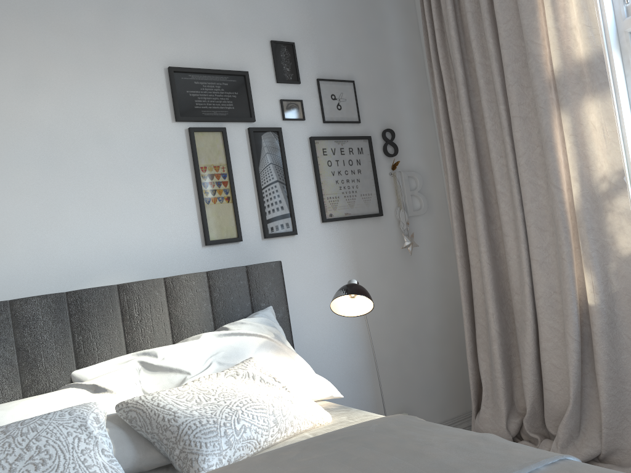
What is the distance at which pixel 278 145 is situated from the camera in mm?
2519

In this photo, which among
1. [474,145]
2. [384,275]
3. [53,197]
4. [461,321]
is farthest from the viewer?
[461,321]

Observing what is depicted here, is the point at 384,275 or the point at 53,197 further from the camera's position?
the point at 384,275

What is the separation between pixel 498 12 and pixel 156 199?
164cm

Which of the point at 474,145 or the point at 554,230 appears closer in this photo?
the point at 554,230

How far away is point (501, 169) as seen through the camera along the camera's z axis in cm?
243

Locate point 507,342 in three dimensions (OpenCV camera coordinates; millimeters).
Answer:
(874, 435, 2487)

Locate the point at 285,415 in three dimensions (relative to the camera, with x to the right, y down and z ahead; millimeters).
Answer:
(-84, 472, 1527)

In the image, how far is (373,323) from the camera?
107 inches

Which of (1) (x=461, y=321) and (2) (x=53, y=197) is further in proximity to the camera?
(1) (x=461, y=321)

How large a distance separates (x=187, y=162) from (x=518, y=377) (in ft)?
5.74

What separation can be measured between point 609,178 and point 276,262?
4.35 ft

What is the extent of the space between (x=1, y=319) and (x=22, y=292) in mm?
197

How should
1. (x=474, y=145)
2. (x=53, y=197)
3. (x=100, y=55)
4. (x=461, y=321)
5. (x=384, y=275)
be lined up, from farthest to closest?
(x=461, y=321)
(x=384, y=275)
(x=474, y=145)
(x=100, y=55)
(x=53, y=197)

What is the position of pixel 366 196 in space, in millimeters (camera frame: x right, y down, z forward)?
(260, -255, 2759)

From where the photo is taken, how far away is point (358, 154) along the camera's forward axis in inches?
108

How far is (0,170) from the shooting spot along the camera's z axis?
76.0 inches

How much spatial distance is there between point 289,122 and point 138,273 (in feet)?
3.27

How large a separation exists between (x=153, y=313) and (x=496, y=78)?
1.74 m

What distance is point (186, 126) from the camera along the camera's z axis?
231 cm

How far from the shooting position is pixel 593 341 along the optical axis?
2128 mm

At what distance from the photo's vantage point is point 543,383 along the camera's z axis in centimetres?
232

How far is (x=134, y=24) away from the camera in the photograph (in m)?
2.24
